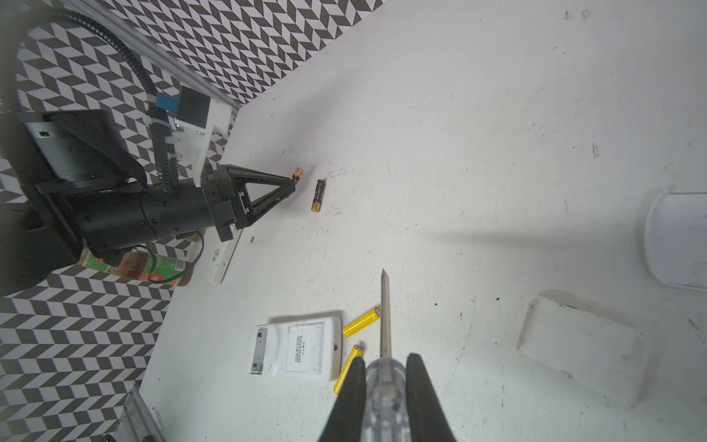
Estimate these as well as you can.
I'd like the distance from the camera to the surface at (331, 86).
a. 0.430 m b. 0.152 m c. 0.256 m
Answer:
a.
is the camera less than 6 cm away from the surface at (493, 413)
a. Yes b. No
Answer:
b.
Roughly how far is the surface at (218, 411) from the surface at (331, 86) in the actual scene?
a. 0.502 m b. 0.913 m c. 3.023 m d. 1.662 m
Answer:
a.
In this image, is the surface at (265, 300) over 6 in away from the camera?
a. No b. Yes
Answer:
b.
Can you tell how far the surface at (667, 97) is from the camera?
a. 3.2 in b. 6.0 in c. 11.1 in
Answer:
b.
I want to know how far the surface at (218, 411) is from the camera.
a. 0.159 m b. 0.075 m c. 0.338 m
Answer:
c.
